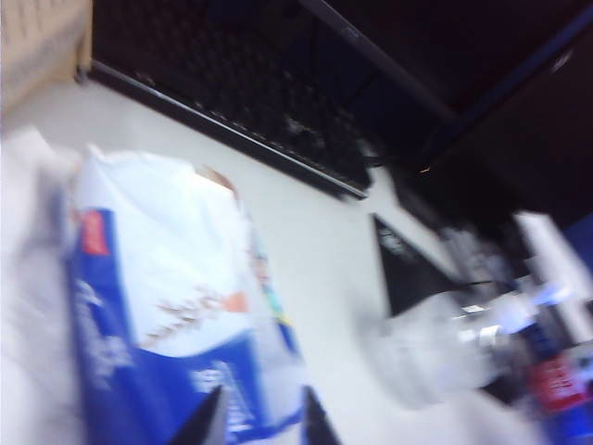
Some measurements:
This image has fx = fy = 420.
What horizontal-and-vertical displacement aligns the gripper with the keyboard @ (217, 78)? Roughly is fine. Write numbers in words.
Seventy-eight millimetres left; five millimetres up.
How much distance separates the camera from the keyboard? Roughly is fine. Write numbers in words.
Four hundred five millimetres.
